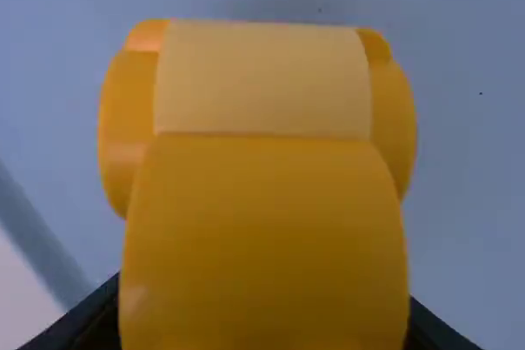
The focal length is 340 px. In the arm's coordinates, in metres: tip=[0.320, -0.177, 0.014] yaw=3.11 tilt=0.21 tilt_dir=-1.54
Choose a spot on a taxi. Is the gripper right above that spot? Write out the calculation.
Taxi: pixel (264, 250)
Spot straight below the gripper: (252, 215)
Error right in the image ≈ 0.003 m
Error up in the image ≈ 0.028 m, ignoring height (the point only appears below the landing spot because of the viewpoint)
Image right, in the arm's axes = (cos(yaw), sin(yaw)) = (cos(3.11), sin(3.11)) = (-1.000, 0.032)
Image up, in the arm's axes = (-sin(yaw), cos(yaw)) = (-0.032, -1.000)
Move = error right × image right + error up × image up = 0.003 × (-1.000, 0.032) + 0.028 × (-0.032, -1.000) = (-0.004, -0.028) m
Target = tip + move = (0.320, -0.177) + (-0.004, -0.028) = (0.316, -0.205) m
Distance to move = √((-0.004)² + (-0.028)²) = 0.028 m
Lined up (within 0.02 m)? 0.028 ≥ 0.02, so no
